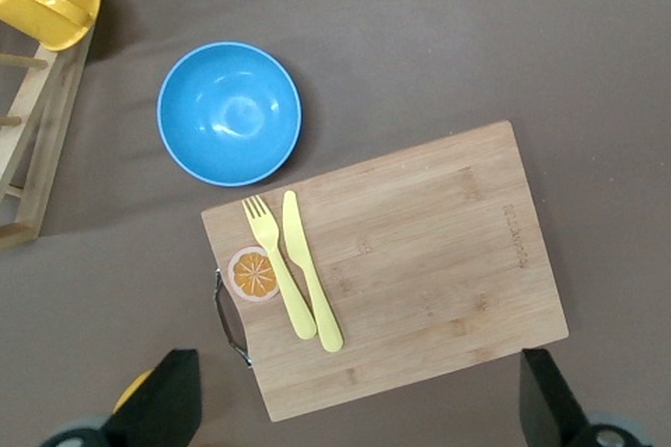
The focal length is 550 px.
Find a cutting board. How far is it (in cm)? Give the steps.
Position in the image: (429, 251)
Endpoints: (240, 316), (538, 228)
Size in the image = sqrt((538 - 240)^2 + (316 - 228)^2) = 311 px
Physical size: about 32.0 cm
Distance from the camera = focal length * physical size / size in the image = 550 * 32.0 / 311 = 56.6 cm
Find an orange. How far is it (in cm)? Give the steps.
Position in the image: (252, 276)
Endpoints: (244, 248), (257, 300)
Size in the image = sqrt((257 - 244)^2 + (300 - 248)^2) = 54 px
Physical size: about 5.5 cm
Distance from the camera = focal length * physical size / size in the image = 550 * 5.5 / 54 = 56.0 cm
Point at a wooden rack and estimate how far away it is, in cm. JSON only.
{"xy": [34, 122], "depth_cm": 50.6}
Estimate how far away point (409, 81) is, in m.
0.56
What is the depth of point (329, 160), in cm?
56.3
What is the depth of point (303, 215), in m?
0.55
